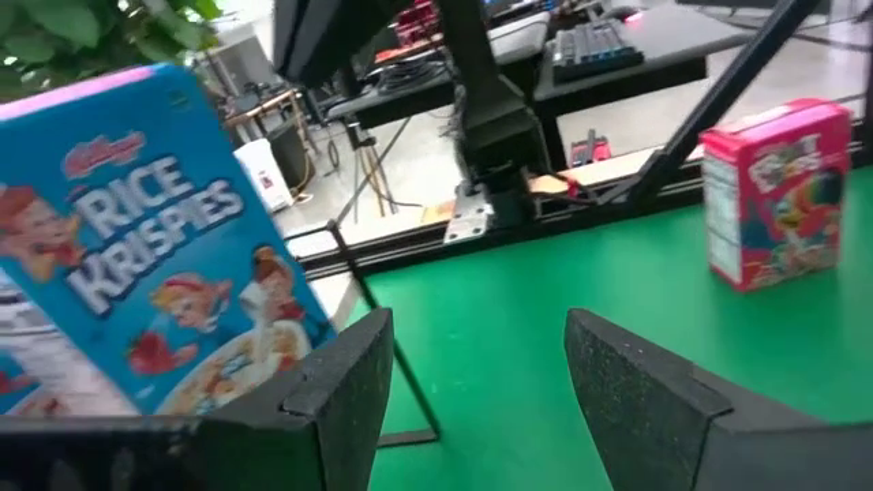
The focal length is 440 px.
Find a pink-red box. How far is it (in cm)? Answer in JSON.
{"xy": [774, 154], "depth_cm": 28.4}
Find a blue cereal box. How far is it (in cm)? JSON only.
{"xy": [143, 253], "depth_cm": 13.1}
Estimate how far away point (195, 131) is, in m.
0.14
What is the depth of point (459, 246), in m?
0.53
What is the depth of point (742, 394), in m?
0.06
